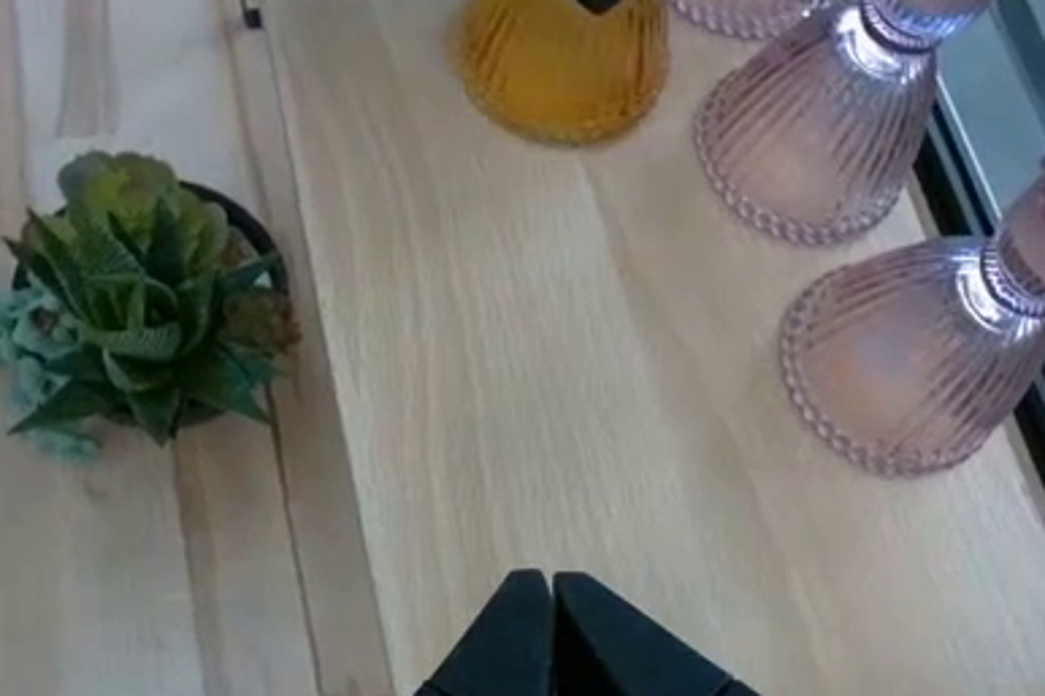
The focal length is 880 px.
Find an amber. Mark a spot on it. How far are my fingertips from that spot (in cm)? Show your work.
Where the fingertips would meet: at (569, 622), depth ≈ 10.9 cm
Amber: at (561, 66), depth ≈ 26.1 cm
Ahead = object depth - fingertip depth = 26.1 - 10.9 = 15.2 cm
Right of the fingertips ≈ 1.3 cm
Down from the fingertips ≈ -14.0 cm
Distance = sqrt(ahead^2 + right^2 + down^2) = sqrt(15.2^2 + 1.3^2 + (-14.0)^2) = 20.7 cm
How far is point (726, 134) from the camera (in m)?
0.270
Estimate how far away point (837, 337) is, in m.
0.246
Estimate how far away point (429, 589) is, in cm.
22.6
